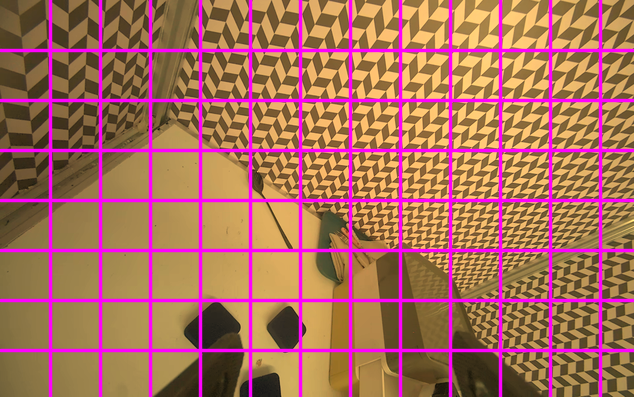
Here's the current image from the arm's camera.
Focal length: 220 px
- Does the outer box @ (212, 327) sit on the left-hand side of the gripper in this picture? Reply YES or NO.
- YES
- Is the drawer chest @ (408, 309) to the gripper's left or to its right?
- right
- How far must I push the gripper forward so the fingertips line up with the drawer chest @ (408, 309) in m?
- roughly 0.191 m
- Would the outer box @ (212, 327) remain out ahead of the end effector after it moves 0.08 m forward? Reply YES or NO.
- YES
